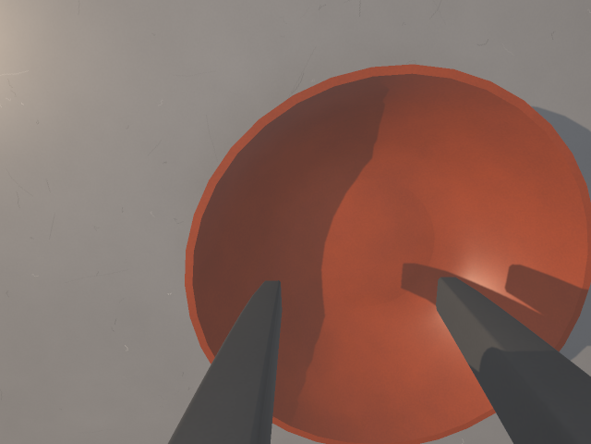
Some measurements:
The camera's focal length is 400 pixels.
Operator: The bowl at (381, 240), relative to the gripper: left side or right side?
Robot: Pretty sure it's right.
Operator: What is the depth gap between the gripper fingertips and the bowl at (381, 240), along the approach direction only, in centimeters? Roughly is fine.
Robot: Approximately 6 centimeters.
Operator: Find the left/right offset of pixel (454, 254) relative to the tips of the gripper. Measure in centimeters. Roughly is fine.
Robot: My estimate is 6 centimeters to the right.
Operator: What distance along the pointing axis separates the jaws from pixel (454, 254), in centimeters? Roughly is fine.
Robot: That'd be 6 centimeters.
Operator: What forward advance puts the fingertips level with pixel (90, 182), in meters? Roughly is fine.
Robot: Approx. 0.05 meters.
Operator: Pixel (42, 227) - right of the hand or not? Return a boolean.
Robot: false
